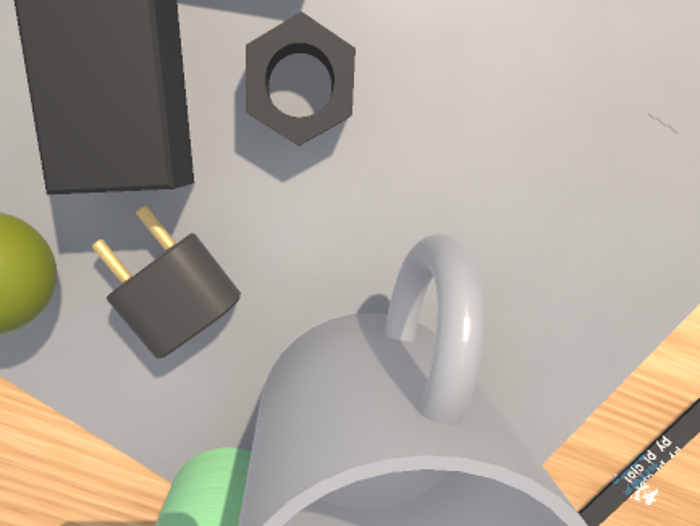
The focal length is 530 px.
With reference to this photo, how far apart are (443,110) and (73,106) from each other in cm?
11.4

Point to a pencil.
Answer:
(655, 457)

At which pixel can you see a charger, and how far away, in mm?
(170,290), 165 mm

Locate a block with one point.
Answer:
[102,62]

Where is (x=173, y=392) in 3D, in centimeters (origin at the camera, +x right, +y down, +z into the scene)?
(-6.7, 4.9, 19.5)

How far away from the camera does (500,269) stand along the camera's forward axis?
0.643 feet

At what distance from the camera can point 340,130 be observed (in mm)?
182

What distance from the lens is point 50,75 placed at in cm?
14.1

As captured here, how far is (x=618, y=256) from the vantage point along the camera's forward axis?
0.651 feet

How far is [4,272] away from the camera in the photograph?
0.147 metres

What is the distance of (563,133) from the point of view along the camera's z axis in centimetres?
18.8

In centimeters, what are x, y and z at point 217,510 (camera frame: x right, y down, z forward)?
(-4.3, 8.0, 16.4)

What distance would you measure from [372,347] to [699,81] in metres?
0.138

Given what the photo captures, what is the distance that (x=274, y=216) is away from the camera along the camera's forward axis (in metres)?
0.185

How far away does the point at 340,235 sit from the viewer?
189mm

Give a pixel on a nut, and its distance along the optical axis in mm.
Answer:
[299,42], 160 mm
